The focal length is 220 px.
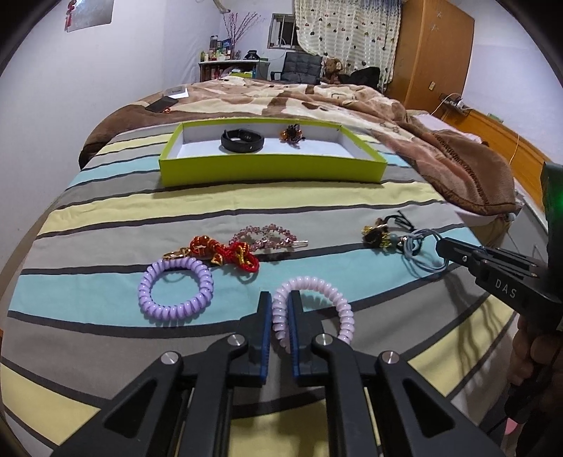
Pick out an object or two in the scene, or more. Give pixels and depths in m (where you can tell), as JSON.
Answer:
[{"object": "brown blanket", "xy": [316, 102]}, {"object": "pink beaded clip", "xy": [268, 235], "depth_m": 0.168}, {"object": "lilac spiral tie", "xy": [175, 288]}, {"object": "black band", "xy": [243, 140]}, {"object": "red-gold ornament", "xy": [225, 253], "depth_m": 0.149}, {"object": "lime-green tray", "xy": [271, 169], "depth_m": 0.225}]

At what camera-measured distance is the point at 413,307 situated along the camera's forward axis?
5.53 inches

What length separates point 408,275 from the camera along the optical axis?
0.536ft

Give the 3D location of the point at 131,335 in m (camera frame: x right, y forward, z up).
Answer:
(-0.093, 0.104, -0.060)

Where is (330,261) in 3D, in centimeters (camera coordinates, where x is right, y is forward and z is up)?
(4.1, 16.6, -1.6)

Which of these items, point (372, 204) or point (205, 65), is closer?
point (372, 204)

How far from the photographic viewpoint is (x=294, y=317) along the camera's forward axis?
9.4 cm

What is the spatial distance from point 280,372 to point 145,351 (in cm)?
8.1

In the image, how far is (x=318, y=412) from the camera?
0.281 ft

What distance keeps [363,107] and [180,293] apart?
121.7 cm

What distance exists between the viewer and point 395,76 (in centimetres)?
158.0

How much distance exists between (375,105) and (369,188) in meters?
1.17

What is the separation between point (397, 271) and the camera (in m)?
0.17

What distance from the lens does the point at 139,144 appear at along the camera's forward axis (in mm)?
297

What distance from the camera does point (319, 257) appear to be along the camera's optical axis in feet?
0.55

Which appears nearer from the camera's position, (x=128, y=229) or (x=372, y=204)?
(x=128, y=229)

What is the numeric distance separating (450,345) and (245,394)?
0.500ft

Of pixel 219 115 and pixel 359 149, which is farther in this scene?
pixel 219 115
